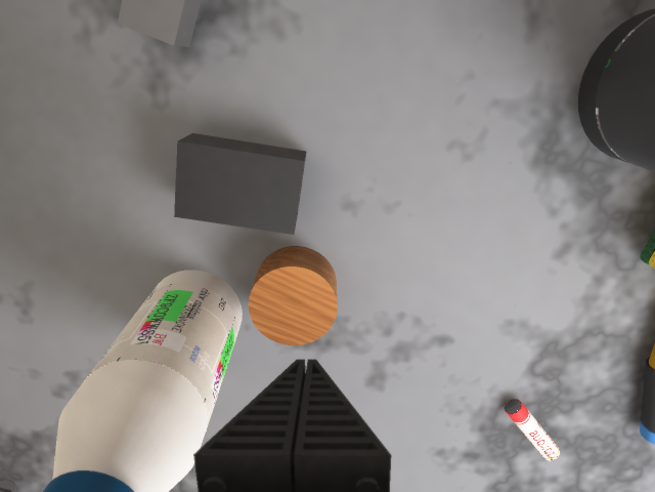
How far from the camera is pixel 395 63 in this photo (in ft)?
0.679

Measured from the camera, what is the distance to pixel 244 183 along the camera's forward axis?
203 mm

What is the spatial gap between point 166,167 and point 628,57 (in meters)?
0.199

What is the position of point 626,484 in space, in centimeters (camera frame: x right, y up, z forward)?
(18.8, -14.9, 29.7)

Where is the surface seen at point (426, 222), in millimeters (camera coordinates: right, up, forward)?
(49, 11, 234)

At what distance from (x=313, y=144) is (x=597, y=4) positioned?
13.3cm

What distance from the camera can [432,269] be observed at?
243mm

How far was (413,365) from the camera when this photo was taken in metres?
0.264

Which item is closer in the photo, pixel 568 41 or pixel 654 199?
pixel 568 41

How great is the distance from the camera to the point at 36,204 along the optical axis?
0.230m

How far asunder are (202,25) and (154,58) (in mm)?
26

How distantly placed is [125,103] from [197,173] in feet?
0.166

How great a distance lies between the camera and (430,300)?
0.819ft

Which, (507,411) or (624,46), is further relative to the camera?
(507,411)

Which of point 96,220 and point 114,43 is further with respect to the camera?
point 96,220

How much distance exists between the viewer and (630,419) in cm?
27.8

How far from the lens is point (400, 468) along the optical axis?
0.958 ft
